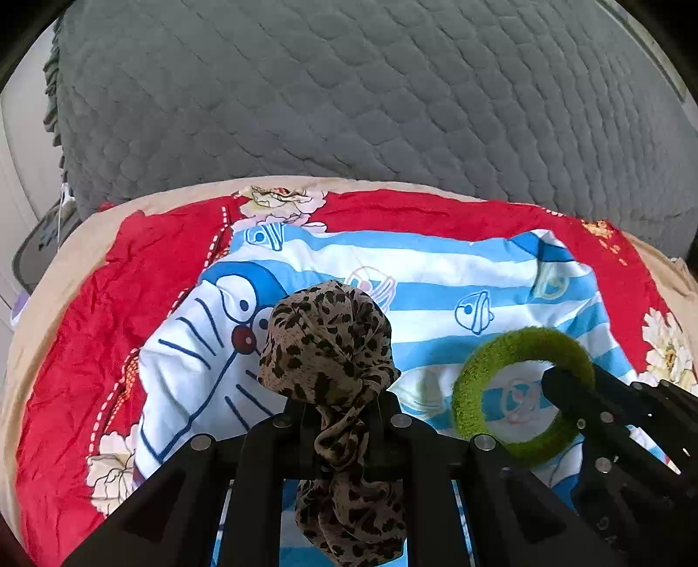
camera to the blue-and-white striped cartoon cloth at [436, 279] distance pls The camera is 18.1 centimetres from the blue-and-white striped cartoon cloth at [436, 279].
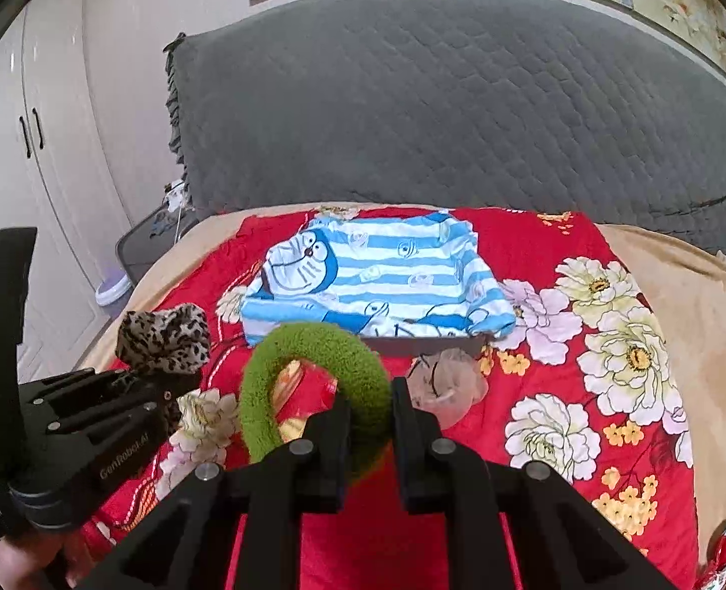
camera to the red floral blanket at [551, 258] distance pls The camera is 44.5 centimetres from the red floral blanket at [551, 258].
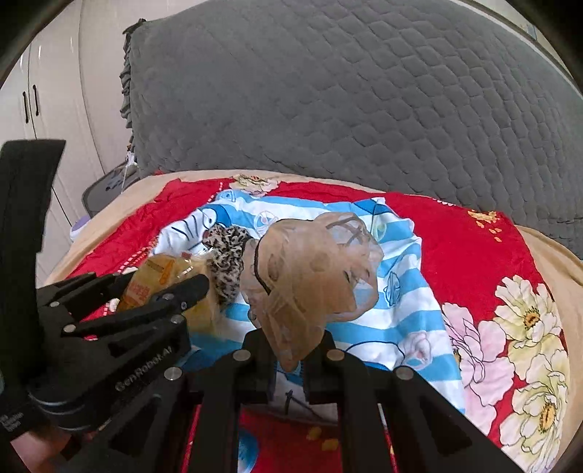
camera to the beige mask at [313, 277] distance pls The camera is 8.6 centimetres from the beige mask at [313, 277].
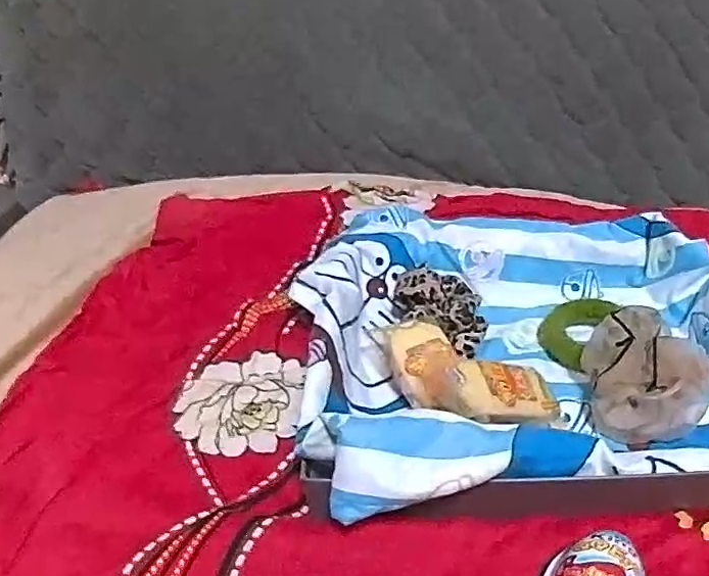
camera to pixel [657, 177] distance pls The camera is 69.8 centimetres from pixel [657, 177].
